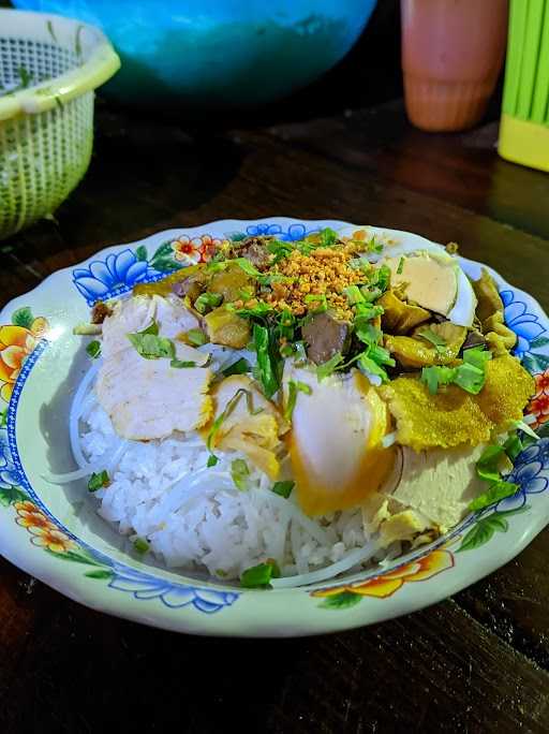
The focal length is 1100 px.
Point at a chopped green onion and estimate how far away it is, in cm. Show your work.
Location: (266, 361)
Endpoints: (260, 324), (271, 396)
Size in pixels = √((271 − 260)² + (396 − 324)²) = 73 px
True size ≈ 3.2 cm
Distance = focal length × true size ÷ size in pixels = 1100 × 3.2 ÷ 73 = 48.2 cm
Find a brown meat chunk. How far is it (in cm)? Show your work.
Location: (325, 337)
Endpoints: (312, 361), (335, 318)
Size in pixels = √((335 − 312)² + (361 − 318)²) = 49 px
True size ≈ 2.1 cm
Distance = focal length × true size ÷ size in pixels = 1100 × 2.1 ÷ 49 = 47.1 cm
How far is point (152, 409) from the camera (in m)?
0.484
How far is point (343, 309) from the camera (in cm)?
48.1
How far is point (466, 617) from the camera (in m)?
0.456
